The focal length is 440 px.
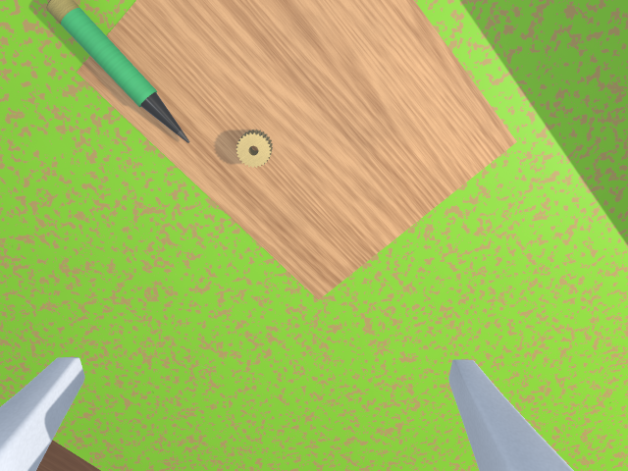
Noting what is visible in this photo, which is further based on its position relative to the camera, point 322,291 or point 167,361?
point 167,361

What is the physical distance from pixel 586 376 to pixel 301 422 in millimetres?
297

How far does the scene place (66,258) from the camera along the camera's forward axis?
0.384 meters

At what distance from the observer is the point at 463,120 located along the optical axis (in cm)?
34.3

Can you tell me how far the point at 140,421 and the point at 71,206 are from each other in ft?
0.785

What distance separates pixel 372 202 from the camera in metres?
0.368

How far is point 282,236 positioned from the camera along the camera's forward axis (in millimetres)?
379

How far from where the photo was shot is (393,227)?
377mm

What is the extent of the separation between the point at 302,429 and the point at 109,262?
262 millimetres

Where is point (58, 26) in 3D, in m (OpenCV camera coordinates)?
(-0.184, -0.150, 0.313)

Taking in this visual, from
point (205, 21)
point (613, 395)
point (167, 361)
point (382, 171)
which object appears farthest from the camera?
point (613, 395)

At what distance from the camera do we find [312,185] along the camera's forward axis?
36.2 centimetres

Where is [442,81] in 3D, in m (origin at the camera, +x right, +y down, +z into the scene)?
(0.098, -0.117, 0.332)

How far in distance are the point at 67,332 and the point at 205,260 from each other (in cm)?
15.6

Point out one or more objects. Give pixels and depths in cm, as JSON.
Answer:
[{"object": "gear", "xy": [252, 154], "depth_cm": 33.6}, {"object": "marker", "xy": [112, 61], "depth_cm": 30.6}]

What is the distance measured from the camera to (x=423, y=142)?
0.350 metres

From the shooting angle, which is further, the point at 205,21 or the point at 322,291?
the point at 322,291

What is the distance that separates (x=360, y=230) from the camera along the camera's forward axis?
14.87 inches
